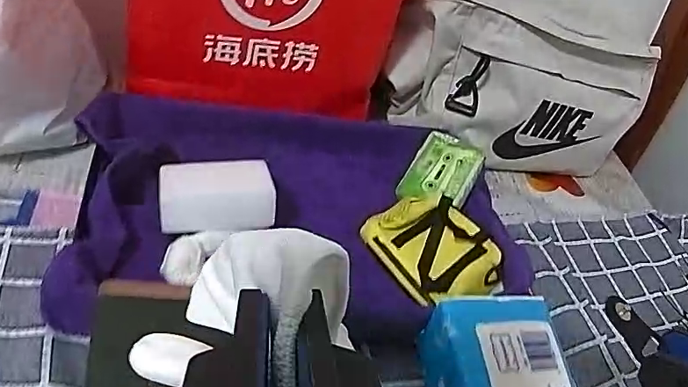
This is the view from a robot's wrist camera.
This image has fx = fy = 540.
1. Would the white sponge block at (204,194) get closer to the centre if the camera's view shifted right?
a. yes b. no
b. no
2. Suppose the image is mirrored so that its left and right trade places. Is the white sponge block at (204,194) then on the right or left side?
a. right b. left
a. right
